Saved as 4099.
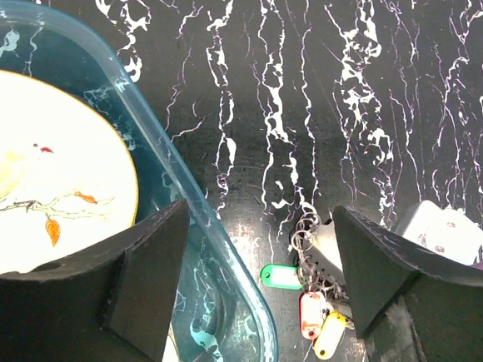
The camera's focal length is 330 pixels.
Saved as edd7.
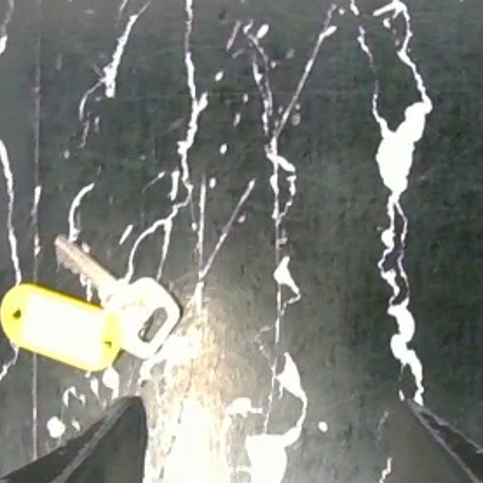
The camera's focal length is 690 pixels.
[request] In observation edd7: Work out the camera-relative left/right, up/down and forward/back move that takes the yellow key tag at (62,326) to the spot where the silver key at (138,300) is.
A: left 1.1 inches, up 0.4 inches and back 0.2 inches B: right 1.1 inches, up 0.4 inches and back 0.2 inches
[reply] B
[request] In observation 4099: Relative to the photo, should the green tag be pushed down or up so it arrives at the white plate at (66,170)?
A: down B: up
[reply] B
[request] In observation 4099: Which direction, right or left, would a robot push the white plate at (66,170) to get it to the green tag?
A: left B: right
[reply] B
